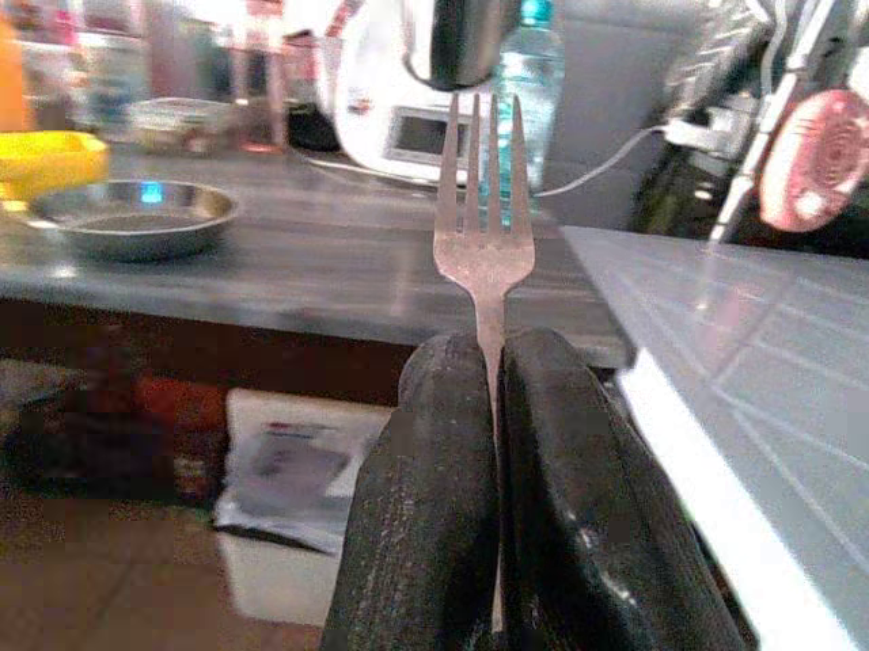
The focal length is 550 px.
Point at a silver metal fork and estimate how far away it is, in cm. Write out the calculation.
Pixel: (486, 261)
Edges: (437, 265), (532, 265)
Apparent size = 532 − 437 = 95 px
True size ≈ 2.1 cm
Depth = focal length × true size ÷ apparent size = 550 × 2.1 ÷ 95 = 12.2 cm
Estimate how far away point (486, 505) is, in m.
0.060
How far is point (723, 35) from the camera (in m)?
0.744
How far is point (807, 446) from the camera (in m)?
0.300
